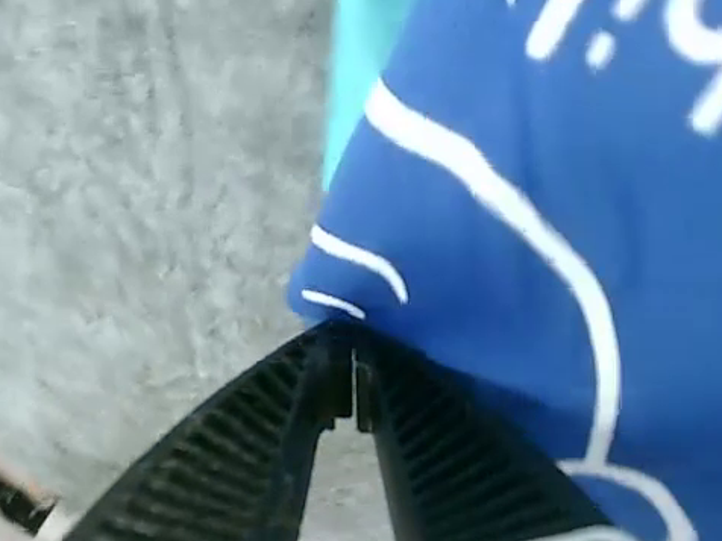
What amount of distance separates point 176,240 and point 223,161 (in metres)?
0.025

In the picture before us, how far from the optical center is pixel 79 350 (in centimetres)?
18.3

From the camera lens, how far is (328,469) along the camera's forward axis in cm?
18.6

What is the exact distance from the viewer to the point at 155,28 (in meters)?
0.118

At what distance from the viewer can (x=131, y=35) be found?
120 mm

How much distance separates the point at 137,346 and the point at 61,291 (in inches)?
0.86

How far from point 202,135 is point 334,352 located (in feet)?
0.154

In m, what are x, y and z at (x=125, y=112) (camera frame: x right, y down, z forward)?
(-0.044, -0.029, 0.130)

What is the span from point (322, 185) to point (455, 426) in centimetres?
5.1

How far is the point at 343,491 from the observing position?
191mm

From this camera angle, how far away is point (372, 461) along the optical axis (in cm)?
17.8

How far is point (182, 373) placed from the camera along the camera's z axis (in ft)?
0.580

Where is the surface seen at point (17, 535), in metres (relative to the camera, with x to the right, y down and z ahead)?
(-0.117, 0.090, 0.244)

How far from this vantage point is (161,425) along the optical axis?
0.636ft

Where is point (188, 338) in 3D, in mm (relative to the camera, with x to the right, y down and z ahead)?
(-41, 16, 167)

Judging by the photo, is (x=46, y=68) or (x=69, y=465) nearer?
(x=46, y=68)

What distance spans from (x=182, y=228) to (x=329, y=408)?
5.0 cm

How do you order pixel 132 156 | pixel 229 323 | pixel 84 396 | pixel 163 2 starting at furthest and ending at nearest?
1. pixel 84 396
2. pixel 229 323
3. pixel 132 156
4. pixel 163 2

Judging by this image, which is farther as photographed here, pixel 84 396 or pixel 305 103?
pixel 84 396

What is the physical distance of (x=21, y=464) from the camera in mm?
229

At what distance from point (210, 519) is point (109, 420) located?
122 mm

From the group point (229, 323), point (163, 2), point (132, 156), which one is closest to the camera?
point (163, 2)

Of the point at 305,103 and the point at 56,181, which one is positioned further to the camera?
the point at 56,181
